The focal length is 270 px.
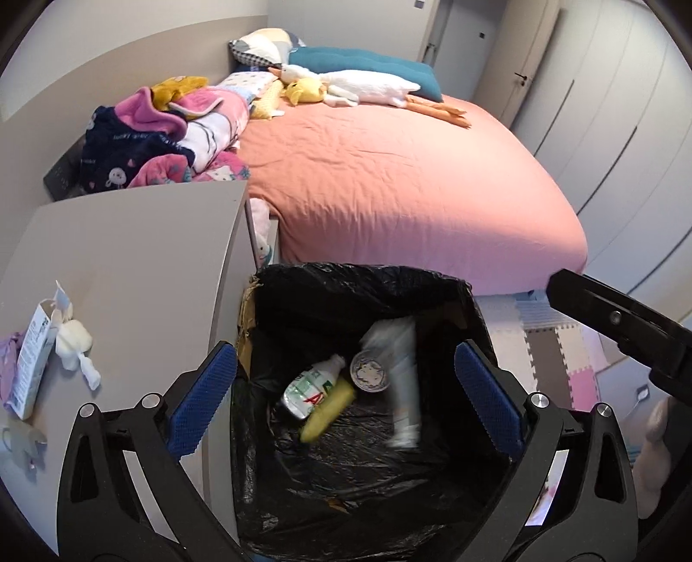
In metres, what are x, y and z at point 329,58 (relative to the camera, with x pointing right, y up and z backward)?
(-0.114, 1.395, -1.296)

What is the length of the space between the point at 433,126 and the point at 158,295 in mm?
1400

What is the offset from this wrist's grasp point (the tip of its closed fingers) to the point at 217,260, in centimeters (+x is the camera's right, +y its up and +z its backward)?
(-12.8, 4.9, -11.1)

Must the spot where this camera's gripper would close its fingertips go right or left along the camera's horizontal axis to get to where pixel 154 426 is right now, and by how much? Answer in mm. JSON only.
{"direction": "left", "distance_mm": 53}

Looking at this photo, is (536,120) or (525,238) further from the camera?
(536,120)

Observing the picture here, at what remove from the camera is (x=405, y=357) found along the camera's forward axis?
0.498m

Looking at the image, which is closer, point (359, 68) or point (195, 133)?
point (195, 133)

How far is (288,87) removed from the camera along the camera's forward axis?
1119mm

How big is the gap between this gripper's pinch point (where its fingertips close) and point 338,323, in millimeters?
323

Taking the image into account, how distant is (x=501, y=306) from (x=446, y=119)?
42.27 inches

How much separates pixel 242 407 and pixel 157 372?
0.125 meters

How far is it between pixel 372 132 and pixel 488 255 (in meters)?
0.697

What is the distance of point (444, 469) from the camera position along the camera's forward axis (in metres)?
0.377

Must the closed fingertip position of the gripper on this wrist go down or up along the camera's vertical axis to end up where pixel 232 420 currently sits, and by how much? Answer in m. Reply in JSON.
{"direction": "down", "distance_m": 0.125}

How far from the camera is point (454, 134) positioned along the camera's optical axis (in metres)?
1.174

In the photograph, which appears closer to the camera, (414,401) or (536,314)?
(414,401)

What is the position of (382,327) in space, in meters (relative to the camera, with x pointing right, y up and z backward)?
(0.063, -0.094, -0.471)

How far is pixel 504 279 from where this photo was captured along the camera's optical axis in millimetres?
1063

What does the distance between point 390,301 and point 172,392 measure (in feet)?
1.162

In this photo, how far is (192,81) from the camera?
0.570 metres

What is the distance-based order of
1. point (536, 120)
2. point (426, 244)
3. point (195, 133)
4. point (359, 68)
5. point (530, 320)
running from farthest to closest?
1. point (536, 120)
2. point (359, 68)
3. point (530, 320)
4. point (426, 244)
5. point (195, 133)

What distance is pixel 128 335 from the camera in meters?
0.181

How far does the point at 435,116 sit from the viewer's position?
49.98 inches

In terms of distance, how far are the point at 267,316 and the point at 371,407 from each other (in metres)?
0.254

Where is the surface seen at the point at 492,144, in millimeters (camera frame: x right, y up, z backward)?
(818, 735, -1209)

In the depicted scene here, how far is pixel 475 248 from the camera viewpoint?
2.922 feet

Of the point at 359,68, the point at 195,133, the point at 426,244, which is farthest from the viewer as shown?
the point at 359,68
